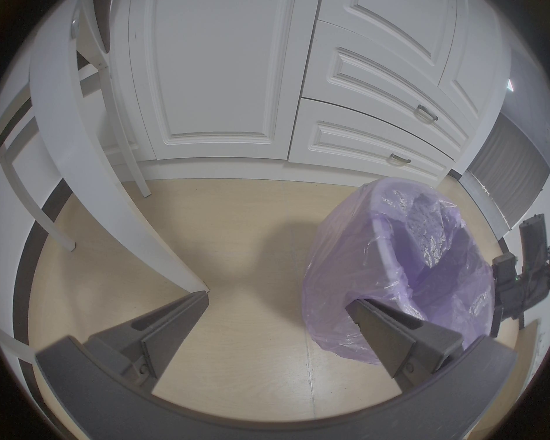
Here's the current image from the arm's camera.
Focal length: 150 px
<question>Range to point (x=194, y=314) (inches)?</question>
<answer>Approx. 2.9 inches</answer>
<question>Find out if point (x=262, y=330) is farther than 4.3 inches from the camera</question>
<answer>Yes</answer>
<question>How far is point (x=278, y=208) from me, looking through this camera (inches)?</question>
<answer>Approx. 16.6 inches</answer>
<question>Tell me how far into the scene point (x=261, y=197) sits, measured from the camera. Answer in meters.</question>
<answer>Approx. 0.441 meters</answer>
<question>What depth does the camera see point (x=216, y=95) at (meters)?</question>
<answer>Approx. 0.269 meters</answer>
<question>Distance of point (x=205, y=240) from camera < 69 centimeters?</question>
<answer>Yes</answer>
